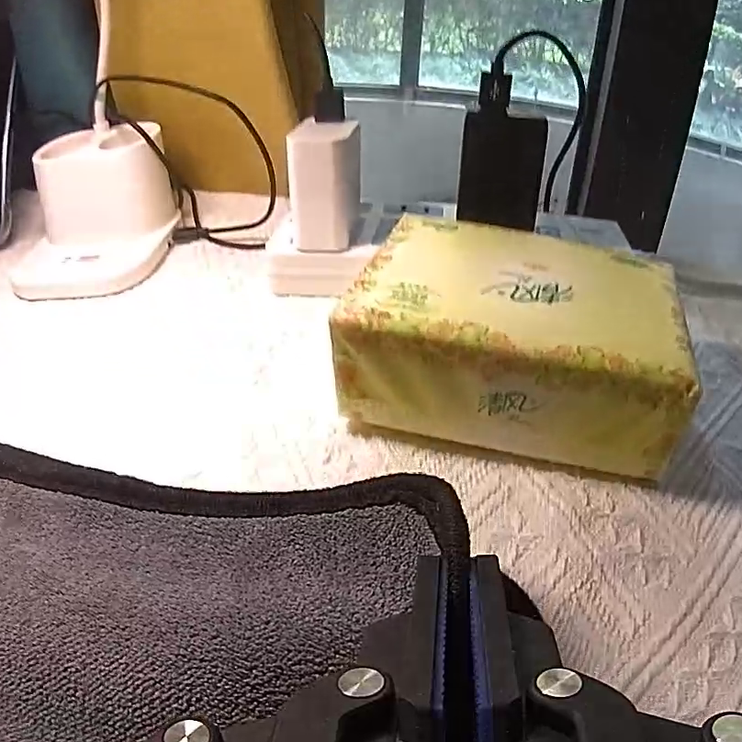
For the yellow tissue pack @ (x=515, y=342), the width is 118 mm.
From where the picture was taken, the yellow tissue pack @ (x=515, y=342) is about 172 mm away.
